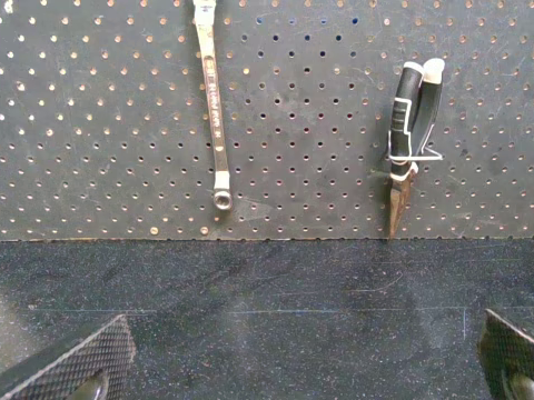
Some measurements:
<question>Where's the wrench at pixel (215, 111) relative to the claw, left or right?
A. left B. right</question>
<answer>A</answer>
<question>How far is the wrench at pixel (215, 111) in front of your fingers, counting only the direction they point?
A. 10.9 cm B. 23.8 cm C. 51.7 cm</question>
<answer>B</answer>
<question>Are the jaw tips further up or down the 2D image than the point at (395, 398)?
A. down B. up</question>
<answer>B</answer>
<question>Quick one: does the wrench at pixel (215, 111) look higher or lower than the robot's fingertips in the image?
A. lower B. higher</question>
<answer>B</answer>
